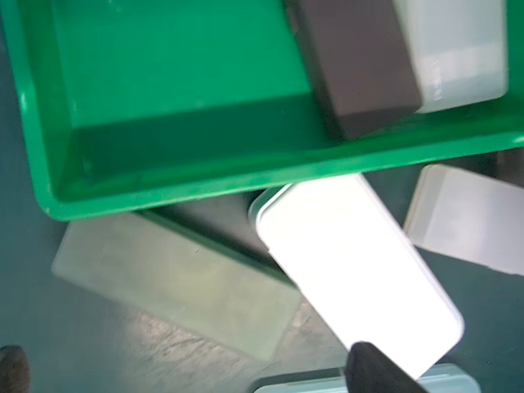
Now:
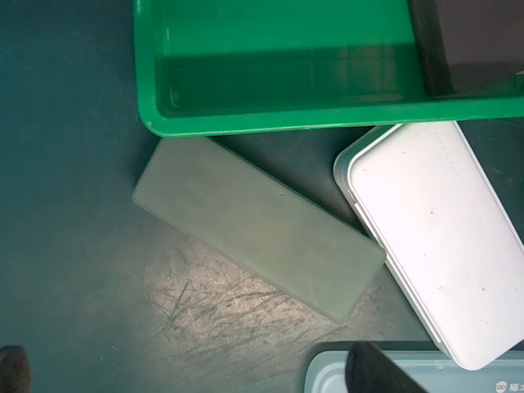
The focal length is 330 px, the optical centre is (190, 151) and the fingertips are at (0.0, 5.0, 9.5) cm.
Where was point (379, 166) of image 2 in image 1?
[286, 212]
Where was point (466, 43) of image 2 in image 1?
[353, 94]
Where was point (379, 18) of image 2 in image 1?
[276, 73]
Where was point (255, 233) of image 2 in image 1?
[175, 288]
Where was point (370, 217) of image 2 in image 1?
[282, 261]
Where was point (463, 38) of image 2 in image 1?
[350, 89]
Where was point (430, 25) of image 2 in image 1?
[319, 79]
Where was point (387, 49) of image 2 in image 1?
[286, 101]
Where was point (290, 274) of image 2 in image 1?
[214, 322]
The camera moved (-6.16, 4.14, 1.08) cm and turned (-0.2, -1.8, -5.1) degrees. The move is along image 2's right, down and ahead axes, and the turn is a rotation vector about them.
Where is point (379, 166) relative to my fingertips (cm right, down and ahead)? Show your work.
Match in image 1: (286, 212)
Lens distortion: small
Without the rotation = (286, 212) rotated by (0.2, 1.8, 5.1) degrees = (291, 220)
Disparity in x = 291 - 379 = -88 px
Pixels from centre = 291 - 190 = 101 px
Depth = (focal length · move right - pixels from centre · move ahead) / disparity = (330 · (-6.16) - 101 · 1.08) / (-88) = (-2032.8 - 109.08) / (-88) = -2141.88 / (-88) = 24.3 cm
Right of the camera = (x - centre x) · depth / focal length = (379 - 190) · 24.3 / 330 = 13.9 cm
Down from the camera = (y - centre y) · depth / focal length = (166 - 151) · 24.3 / 330 = 1.1 cm
From the fingertips = (right, down, depth) - fingertips = (13.9, 1.1, 24.3) - (0.0, 5.0, 9.5) = (13.9, -3.9, 14.8) cm
Would the fingertips close on that exact spot? no
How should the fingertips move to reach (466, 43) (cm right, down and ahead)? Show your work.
Match in image 1: (353, 94)
Lens distortion: small
Without the rotation = (353, 94) rotated by (0.2, 1.8, 5.1) degrees = (371, 107)
Disparity in x = 371 - 466 = -95 px
Pixels from centre = 371 - 190 = 181 px
Depth = (focal length · move right - pixels from centre · move ahead) / disparity = (330 · (-6.16) - 181 · 1.08) / (-95) = (-2032.8 - 195.48) / (-95) = -2228.28 / (-95) = 23.5 cm
Right of the camera ≈ 19.8 cm
Down from the camera ≈ -7.2 cm
From the fingertips = (right, down, depth) - fingertips = (19.8, -7.2, 23.5) - (0.0, 5.0, 9.5) = (19.8, -12.2, 14.0) cm
Would the fingertips close on that exact spot? no
